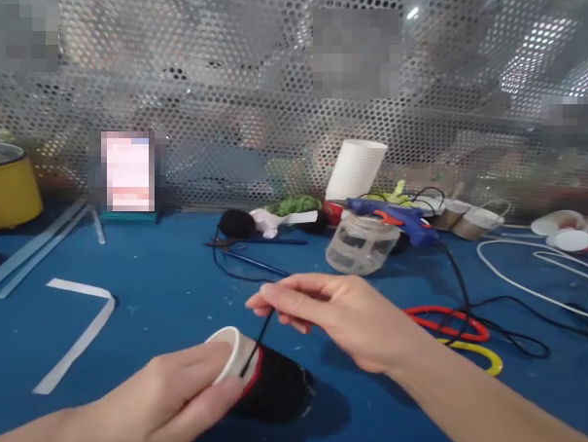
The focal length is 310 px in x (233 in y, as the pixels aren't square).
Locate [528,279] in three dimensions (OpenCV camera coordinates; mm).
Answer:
(394, 135, 562)

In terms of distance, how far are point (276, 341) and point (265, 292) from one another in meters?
0.15

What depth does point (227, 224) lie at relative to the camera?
20.27 inches

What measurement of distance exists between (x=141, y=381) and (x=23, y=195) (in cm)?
45.3

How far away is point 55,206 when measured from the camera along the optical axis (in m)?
0.53

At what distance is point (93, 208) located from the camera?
0.54 meters

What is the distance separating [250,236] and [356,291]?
338mm

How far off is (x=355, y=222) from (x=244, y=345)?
28.3 cm

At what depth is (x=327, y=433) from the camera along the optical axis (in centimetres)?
22.5

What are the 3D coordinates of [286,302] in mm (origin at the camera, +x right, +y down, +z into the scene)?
(-5, 71, 200)

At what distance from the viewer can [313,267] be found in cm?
47.5

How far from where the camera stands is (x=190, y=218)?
1.879 ft

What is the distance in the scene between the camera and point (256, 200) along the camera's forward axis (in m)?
0.67

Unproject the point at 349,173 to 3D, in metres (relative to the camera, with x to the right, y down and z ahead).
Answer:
(0.090, -0.102, 0.562)

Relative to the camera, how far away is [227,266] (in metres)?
0.43

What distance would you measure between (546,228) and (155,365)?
2.928ft

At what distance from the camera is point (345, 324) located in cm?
18.7
